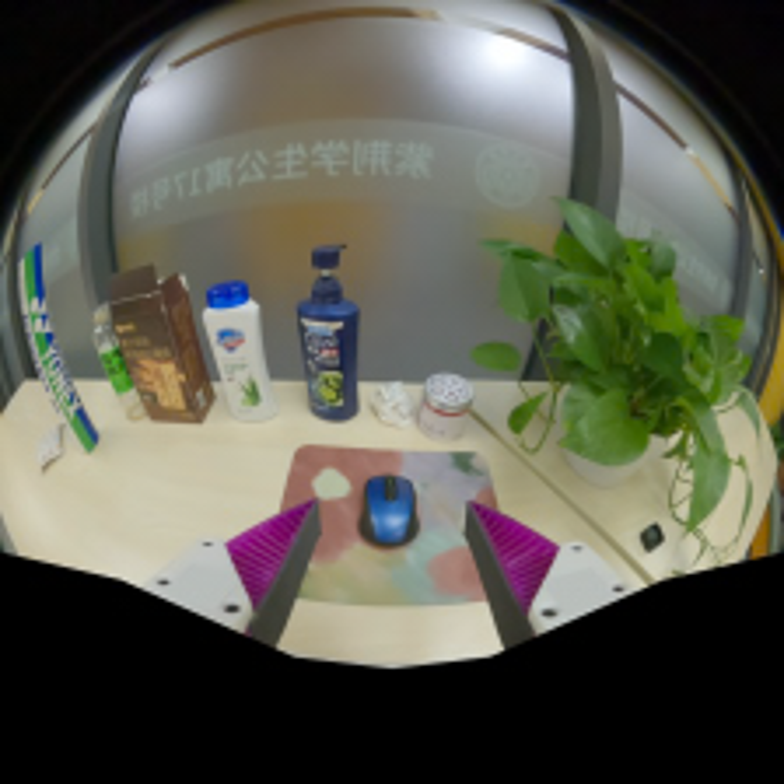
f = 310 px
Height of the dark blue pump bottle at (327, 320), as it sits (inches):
9
